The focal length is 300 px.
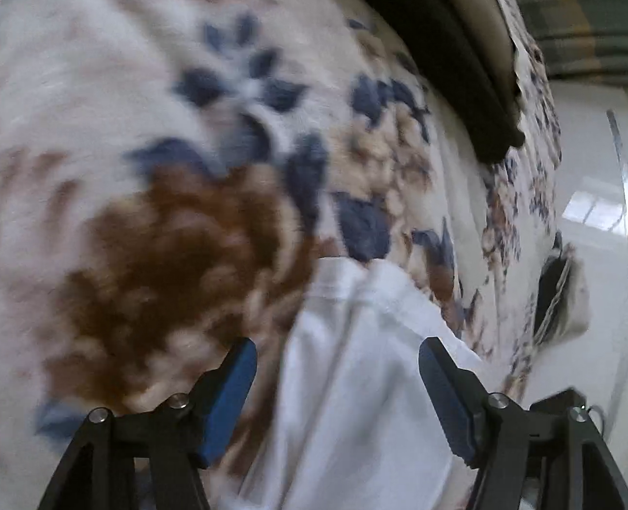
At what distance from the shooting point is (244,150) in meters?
0.119

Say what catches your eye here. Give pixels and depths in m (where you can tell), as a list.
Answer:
- floral fleece blanket (150, 94): 0.089 m
- small white garment (362, 393)

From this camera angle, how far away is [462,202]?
26.1cm

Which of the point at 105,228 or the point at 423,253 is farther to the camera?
the point at 423,253

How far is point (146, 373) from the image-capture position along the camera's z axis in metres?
0.094

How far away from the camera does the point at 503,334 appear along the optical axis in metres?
0.373

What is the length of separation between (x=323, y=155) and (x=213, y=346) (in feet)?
0.346

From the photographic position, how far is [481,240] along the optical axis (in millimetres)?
295

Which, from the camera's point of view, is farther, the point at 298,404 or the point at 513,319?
the point at 513,319

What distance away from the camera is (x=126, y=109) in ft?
0.275

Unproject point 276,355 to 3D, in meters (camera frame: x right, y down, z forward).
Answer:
(-0.018, 0.047, 0.134)

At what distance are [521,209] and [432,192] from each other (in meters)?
0.305

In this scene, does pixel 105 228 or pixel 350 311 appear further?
pixel 350 311

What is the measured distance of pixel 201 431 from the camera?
67 mm

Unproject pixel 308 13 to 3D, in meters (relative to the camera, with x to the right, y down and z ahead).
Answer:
(-0.007, -0.144, 0.134)

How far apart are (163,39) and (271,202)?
91 millimetres

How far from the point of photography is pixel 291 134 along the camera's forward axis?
0.134 meters

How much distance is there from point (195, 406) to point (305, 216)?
9.7 centimetres
